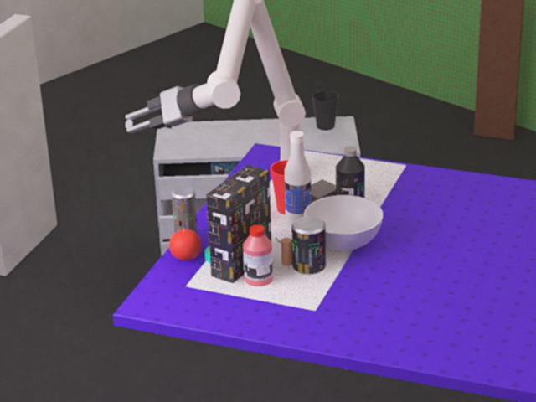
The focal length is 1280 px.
### Give an estimate of the distance between the bowl @ (347, 220) and the can @ (308, 245).
1) 0.12m
2) 0.23m
2

### How far does the can @ (308, 245) lie from the point of view of this shot?
1) 1.84m
2) 2.75m
3) 4.09m
2

### Tell me which of pixel (249, 53) and the bowl @ (347, 220) is more distant from the lens.
1) pixel (249, 53)
2) the bowl @ (347, 220)
1

### Give me the depth of the bottle @ (350, 174).
1) 2.97m
2) 1.38m
1

